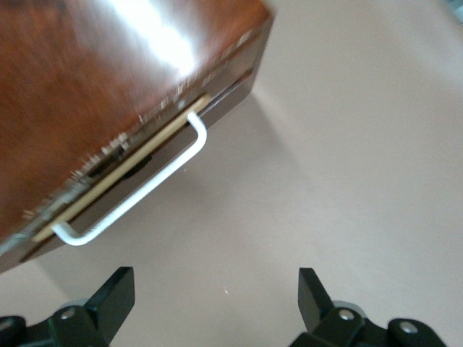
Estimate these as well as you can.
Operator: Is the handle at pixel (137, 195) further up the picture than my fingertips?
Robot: Yes.
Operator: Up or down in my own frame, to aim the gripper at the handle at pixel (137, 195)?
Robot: Move up.
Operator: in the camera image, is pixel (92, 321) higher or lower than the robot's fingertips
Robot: In the camera image, pixel (92, 321) appears lower than the robot's fingertips.
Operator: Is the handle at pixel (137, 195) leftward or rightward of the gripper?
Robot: Left, that's it.
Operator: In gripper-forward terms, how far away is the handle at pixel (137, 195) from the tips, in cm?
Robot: Roughly 9.3 cm ahead of the tips.
